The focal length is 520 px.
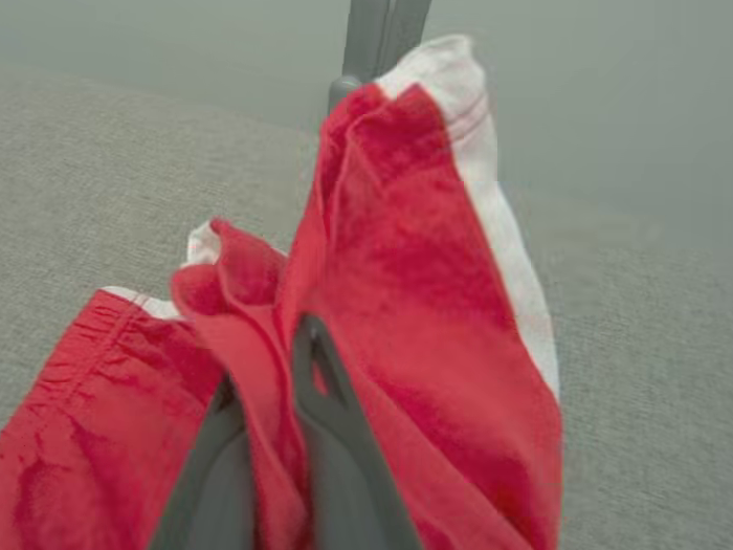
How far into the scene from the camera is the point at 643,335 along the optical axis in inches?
10.37

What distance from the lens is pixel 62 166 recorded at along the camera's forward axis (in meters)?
0.27

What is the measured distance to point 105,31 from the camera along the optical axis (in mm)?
588

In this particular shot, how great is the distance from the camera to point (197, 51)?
584mm

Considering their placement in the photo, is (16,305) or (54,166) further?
(54,166)

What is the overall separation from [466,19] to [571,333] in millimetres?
365

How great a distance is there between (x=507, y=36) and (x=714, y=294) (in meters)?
0.32

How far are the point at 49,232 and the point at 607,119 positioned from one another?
0.52 m

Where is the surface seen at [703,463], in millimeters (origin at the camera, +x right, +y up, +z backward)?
(130, -74, -226)

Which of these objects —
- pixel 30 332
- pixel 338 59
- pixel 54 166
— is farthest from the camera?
pixel 338 59

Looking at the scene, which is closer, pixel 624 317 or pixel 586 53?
pixel 624 317

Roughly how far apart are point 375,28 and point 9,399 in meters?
0.48

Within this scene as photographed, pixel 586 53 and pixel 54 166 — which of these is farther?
pixel 586 53

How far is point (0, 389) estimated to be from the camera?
0.597 feet

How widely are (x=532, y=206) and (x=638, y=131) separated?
30.4 centimetres

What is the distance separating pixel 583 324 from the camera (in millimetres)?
260

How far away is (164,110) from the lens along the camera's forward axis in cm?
32.2

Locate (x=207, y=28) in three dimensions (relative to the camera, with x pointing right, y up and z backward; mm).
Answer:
(-176, 277, -560)

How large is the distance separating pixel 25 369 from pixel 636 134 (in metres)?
0.57

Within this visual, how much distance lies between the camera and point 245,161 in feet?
0.97

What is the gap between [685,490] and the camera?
21.7 cm

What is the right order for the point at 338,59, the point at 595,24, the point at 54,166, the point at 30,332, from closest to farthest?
1. the point at 30,332
2. the point at 54,166
3. the point at 595,24
4. the point at 338,59

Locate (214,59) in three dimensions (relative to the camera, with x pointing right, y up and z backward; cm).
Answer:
(-17.7, 25.5, -58.9)
